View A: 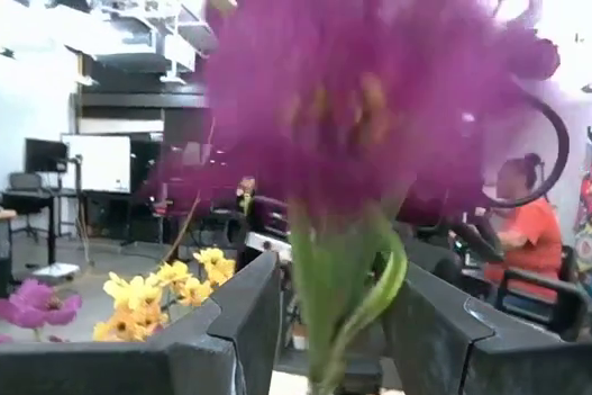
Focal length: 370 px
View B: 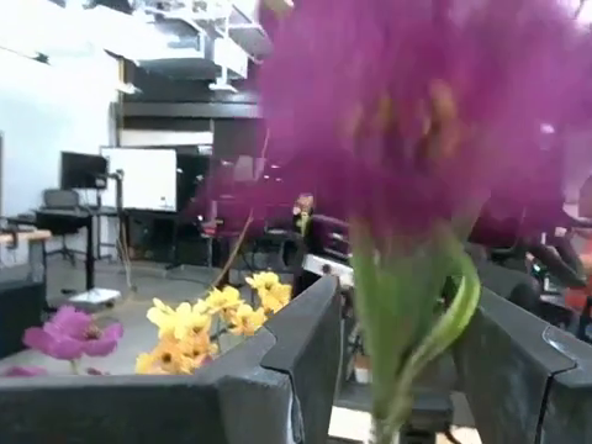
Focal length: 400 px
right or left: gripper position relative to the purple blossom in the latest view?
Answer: right
